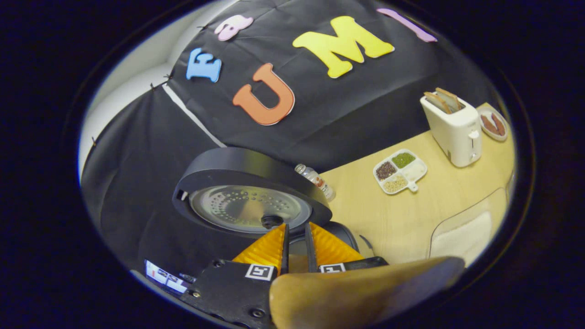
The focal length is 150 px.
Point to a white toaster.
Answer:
(453,129)

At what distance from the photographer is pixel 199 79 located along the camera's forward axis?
554 millimetres

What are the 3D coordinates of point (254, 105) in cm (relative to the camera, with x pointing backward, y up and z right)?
(-63.5, 34.3, -19.3)

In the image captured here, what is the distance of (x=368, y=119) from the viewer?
21.41 inches

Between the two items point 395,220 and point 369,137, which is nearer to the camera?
point 395,220

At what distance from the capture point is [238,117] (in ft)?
2.207

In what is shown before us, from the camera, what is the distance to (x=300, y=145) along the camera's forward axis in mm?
706

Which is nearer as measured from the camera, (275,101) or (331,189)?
(331,189)

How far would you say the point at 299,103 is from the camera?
594 mm

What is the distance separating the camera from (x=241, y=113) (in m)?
0.664

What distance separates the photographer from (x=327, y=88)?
52.5cm

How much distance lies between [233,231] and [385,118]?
0.701 meters

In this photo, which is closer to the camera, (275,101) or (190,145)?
(275,101)

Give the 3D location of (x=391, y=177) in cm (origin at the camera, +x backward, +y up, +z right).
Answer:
(-39.2, -3.6, 31.1)

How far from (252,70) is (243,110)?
0.245 m

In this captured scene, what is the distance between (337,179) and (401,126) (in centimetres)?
40.8

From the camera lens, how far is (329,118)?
60.2 centimetres

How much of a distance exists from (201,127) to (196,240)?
2.553 ft
